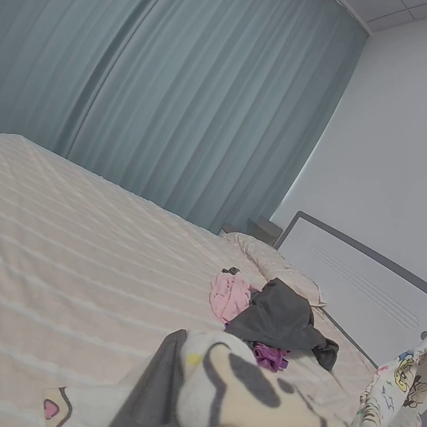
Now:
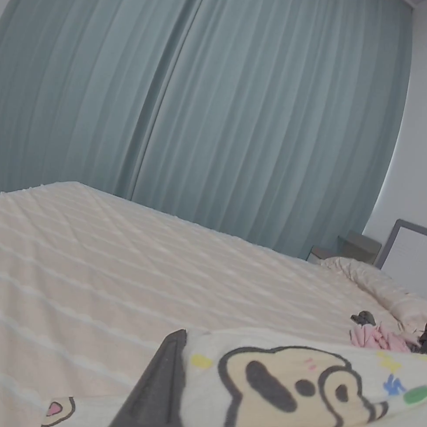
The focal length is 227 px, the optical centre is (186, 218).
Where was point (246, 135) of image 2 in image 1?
[177, 117]
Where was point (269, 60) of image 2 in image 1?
[212, 54]
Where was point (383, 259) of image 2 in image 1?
[280, 242]
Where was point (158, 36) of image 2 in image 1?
[119, 15]
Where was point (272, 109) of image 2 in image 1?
[204, 98]
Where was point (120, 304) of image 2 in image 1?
[36, 217]
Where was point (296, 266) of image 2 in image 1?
[195, 230]
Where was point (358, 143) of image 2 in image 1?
[278, 141]
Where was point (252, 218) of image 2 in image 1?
[171, 188]
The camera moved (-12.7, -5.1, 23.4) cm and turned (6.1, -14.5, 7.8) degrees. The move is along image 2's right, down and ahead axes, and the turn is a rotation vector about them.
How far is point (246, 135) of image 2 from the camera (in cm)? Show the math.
In image 1: (177, 117)
Lens distortion: too large to triangulate
Depth: about 132.0 cm
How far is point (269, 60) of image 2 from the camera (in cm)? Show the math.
In image 1: (212, 54)
Lens distortion: too large to triangulate
Depth: about 121.0 cm
